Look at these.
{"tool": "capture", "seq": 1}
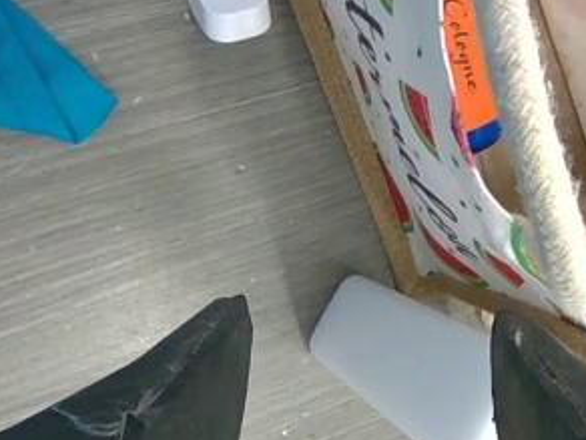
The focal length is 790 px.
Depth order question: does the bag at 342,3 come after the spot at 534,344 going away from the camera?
yes
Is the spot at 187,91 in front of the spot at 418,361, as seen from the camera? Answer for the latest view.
no
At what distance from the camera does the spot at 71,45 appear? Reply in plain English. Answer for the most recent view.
It's roughly 34.1 centimetres from the lens.
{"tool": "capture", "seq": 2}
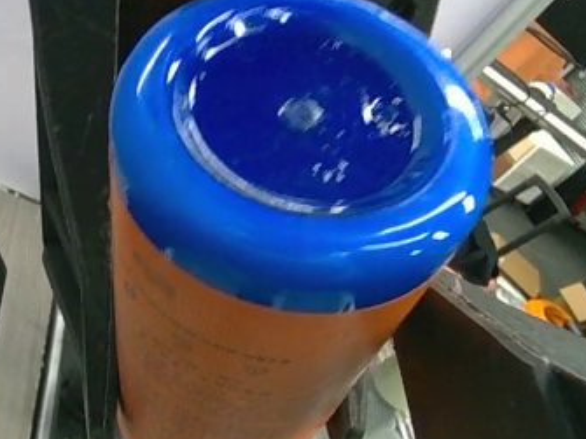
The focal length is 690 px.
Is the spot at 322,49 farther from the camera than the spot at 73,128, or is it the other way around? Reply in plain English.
The spot at 73,128 is more distant.
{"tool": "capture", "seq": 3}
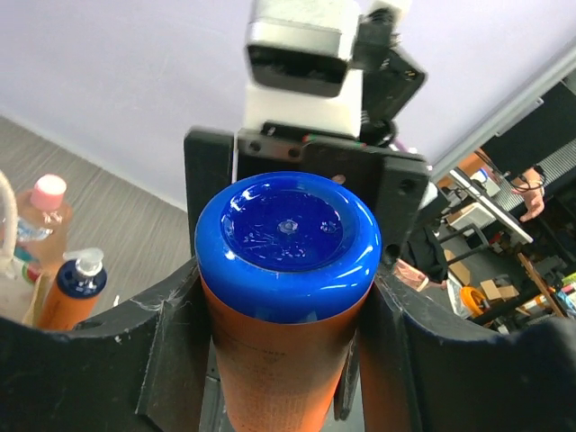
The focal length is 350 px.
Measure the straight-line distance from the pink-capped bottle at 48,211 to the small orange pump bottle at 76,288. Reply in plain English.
I'd say 9.8 centimetres.
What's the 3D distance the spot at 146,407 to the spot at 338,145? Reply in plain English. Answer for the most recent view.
My estimate is 13.3 centimetres.
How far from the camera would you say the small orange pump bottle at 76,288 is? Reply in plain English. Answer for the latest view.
Around 41.6 centimetres.
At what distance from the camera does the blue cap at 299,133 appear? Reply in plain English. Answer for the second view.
About 9.3 centimetres.
